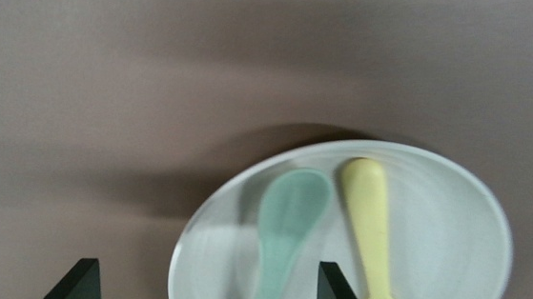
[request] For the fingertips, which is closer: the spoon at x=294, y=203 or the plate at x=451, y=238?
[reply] Of the spoon at x=294, y=203 and the plate at x=451, y=238, the one the claw is nearest to is the spoon.
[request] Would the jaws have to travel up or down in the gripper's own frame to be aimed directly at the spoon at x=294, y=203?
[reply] In gripper coordinates, the vertical direction toward the spoon at x=294, y=203 is up.
